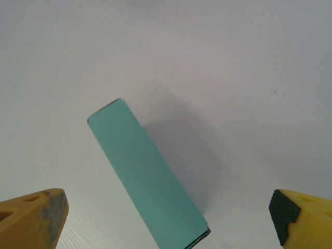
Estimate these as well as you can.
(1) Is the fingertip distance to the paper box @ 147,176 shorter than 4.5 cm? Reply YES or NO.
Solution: NO
